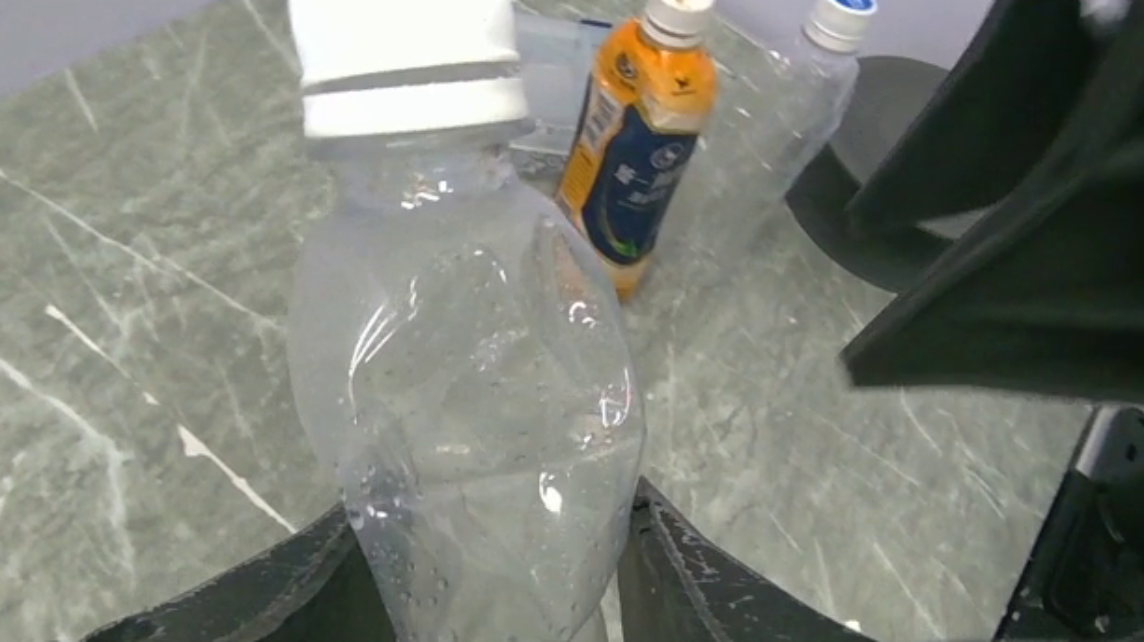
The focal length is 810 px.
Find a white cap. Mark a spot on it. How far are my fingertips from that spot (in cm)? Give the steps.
Where the fingertips would meet: pixel (515, 490), depth ~ 14.9 cm
White cap: pixel (400, 8), depth ~ 10.0 cm
Forward = object depth - fingertip depth = 10.0 - 14.9 = -4.9 cm
Right of the fingertips ~ -1.2 cm
Down from the fingertips ~ -6.5 cm
Total distance = sqrt(forward**2 + right**2 + down**2) = sqrt((-4.9)**2 + (-1.2)**2 + (-6.5)**2) = 8.2 cm
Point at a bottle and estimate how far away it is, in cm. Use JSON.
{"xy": [652, 77], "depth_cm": 38.1}
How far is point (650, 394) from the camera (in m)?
0.518
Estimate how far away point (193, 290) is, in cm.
48.7
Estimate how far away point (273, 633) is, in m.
0.076
